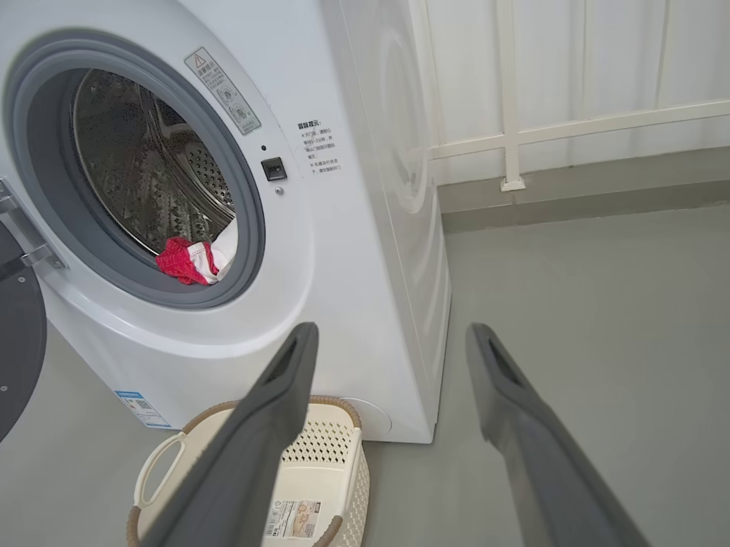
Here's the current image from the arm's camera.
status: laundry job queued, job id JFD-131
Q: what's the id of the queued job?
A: the queued job's id is JFD-131.
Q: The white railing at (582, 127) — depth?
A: about 102.7 cm
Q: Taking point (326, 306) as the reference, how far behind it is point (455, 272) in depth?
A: about 52.5 cm
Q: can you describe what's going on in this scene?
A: a white front-loading washing machine stands on a grey floor with its door open and some red and white fabric at the opening. a cream basket with a brown rim sits in front of it, and there's a pale railing along the wall behind. two dark gripper fingers reach in from the bottom of the view.
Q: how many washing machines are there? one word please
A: one
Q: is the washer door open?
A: yes, it's open
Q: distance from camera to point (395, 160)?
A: about 46.0 cm
